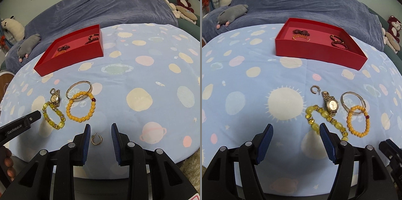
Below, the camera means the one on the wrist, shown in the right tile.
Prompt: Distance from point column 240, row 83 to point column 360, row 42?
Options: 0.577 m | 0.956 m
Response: 0.577 m

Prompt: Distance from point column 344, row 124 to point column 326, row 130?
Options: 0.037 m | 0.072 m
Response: 0.072 m

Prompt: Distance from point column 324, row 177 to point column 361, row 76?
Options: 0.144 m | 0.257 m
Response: 0.257 m

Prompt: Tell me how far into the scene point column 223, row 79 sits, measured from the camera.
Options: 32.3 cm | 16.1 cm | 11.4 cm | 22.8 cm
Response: 16.1 cm

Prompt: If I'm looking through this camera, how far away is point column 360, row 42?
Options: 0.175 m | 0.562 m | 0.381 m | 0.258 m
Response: 0.381 m

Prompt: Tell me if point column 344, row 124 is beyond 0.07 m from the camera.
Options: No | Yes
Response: Yes

